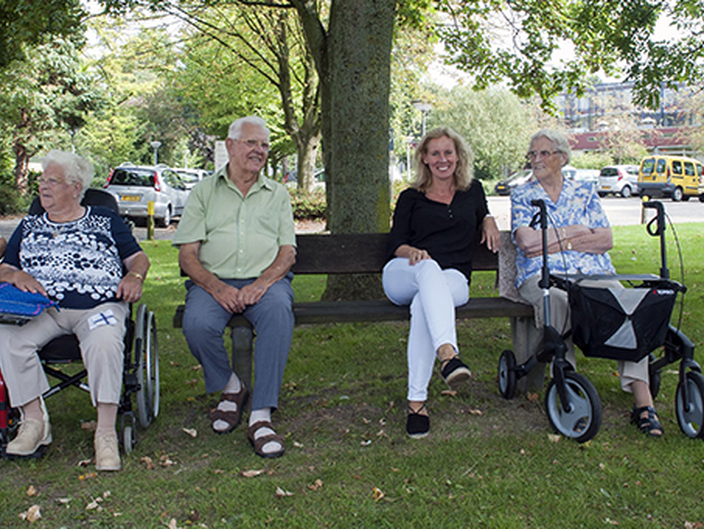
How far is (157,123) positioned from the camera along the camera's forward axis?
56.2m

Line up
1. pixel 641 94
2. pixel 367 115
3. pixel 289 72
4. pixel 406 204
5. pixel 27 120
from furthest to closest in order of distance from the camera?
1. pixel 27 120
2. pixel 289 72
3. pixel 641 94
4. pixel 367 115
5. pixel 406 204

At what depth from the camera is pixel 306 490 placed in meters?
3.56

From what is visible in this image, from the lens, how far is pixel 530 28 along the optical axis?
38.7 ft

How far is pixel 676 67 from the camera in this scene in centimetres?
903

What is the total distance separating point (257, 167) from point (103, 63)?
21464 mm

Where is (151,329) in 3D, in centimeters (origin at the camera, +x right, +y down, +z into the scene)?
(-103, 33, 433)

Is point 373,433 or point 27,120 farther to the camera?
point 27,120

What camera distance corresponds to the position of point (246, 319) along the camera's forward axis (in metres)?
4.45

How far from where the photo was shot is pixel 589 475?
3.72 meters

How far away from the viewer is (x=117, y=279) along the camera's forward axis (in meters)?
4.24

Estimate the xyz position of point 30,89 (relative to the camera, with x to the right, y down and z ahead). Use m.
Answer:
(-11.37, -6.20, 29.45)

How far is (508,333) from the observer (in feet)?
21.6

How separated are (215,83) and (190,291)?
80.0ft

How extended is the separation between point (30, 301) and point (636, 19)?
7.08m

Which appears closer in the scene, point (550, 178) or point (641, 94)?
point (550, 178)

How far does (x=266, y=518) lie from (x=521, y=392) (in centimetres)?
206

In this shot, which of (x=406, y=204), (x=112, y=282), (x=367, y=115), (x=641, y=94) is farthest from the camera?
(x=641, y=94)

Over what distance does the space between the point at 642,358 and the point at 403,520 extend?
62.6 inches

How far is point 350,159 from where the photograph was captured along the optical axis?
20.4 ft

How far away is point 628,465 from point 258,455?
1.64 metres

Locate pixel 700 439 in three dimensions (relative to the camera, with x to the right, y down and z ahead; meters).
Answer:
(1.61, 0.81, 4.11)

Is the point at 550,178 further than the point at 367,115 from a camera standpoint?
No
